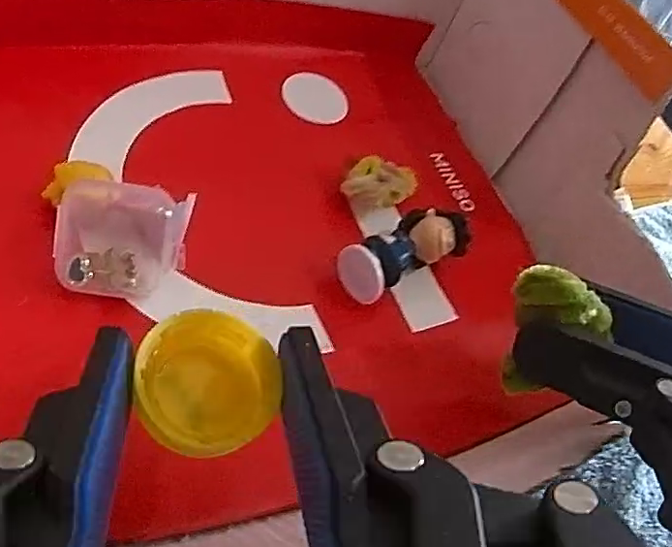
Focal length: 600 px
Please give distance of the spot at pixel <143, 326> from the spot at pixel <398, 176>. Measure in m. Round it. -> Roughly 0.12 meters in a straight line.
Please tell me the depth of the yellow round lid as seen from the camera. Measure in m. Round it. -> Roughly 0.12 meters.
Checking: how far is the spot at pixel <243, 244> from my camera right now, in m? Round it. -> That's 0.21 meters.
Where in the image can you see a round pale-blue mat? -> I can't spot any round pale-blue mat.
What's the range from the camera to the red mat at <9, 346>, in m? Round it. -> The depth is 0.15 meters.
